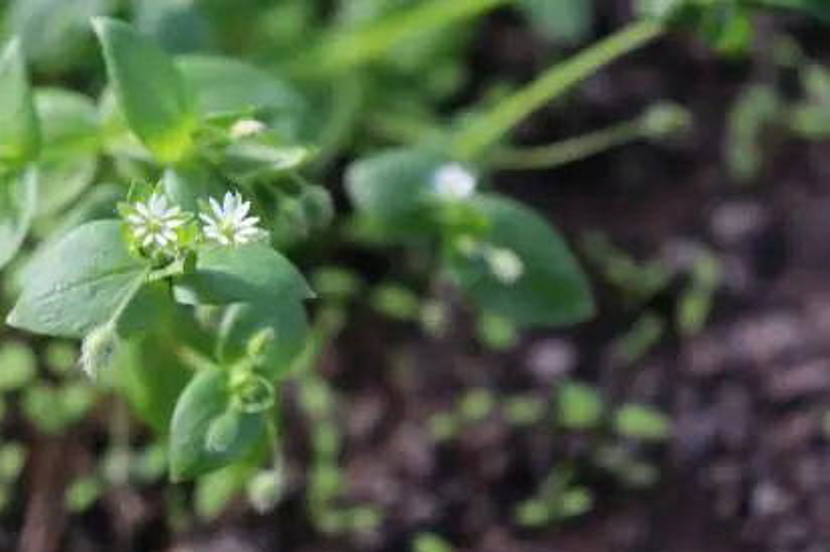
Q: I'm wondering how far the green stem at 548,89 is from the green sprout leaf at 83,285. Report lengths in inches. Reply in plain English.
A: About 3.2 in apart.
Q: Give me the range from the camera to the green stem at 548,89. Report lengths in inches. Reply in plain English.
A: Looks like 12.3 in.
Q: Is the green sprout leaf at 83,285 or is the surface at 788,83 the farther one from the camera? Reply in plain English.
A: the surface at 788,83
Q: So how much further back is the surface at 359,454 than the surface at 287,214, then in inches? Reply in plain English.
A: That's about 2.3 in.
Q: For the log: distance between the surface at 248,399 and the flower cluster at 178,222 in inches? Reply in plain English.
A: Straight line: 1.0 in.
